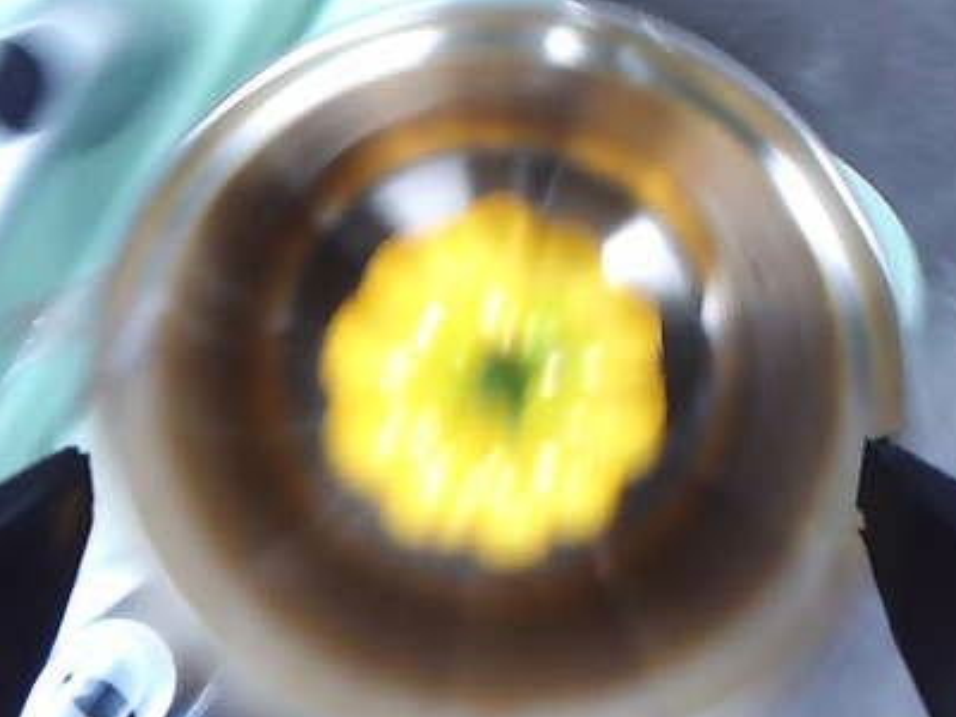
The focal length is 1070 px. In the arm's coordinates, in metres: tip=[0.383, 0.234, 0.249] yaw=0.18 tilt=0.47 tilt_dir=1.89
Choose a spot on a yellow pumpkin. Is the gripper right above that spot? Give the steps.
Yellow pumpkin: at (498, 376)
Spot straight below the gripper: (512, 409)
Offset right in the image ≈ -0.004 m
Offset up in the image ≈ 0.008 m
Image right, in the arm's axes = (cos(yaw), sin(yaw)) = (cos(0.18), sin(0.18)) = (0.984, 0.179)
Image up, in the arm's axes = (-sin(yaw), cos(yaw)) = (-0.179, 0.984)
Move = offset right × image right + offset up × image up = -0.004 × (0.984, 0.179) + 0.008 × (-0.179, 0.984) = (-0.005, 0.007) m
Goal = tip + move = (0.383, 0.234) + (-0.005, 0.007) = (0.378, 0.241) m
Distance to move = √((-0.005)² + 0.007²) = 0.009 m
Lined up (within 0.02 m)? 0.009 < 0.02, so yes
